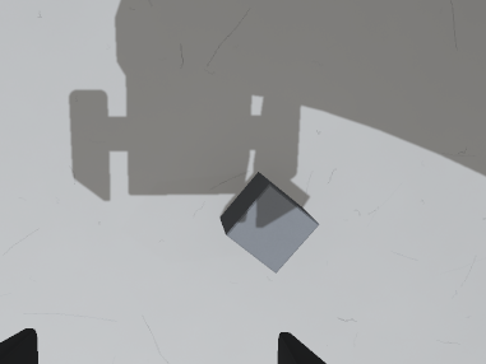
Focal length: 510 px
> If you stretched a string from the block at pixel <267, 223> straight to the spot at pixel <23, 68>, how long would it be? Measure in cm.
Straight line: 13.0 cm.
> Let me know whether the block at pixel <267, 223> is farther from the camera than 10 cm.
yes
> Depth reading at the spot at pixel <247, 161>? Measure in cm.
About 24.7 cm.
> I'm wondering how far the spot at pixel <415, 1> is from the spot at pixel <29, 91>. Measure in cm.
Just about 18.0 cm.
> Could you work out the distance between the spot at pixel <262, 7> and the spot at pixel <225, 363>? Measure in cm.
Just about 17.9 cm.
> Depth of the spot at pixel <225, 363> minus depth of the spot at pixel <23, 68>? Measure in cm.
4.4 cm more distance.
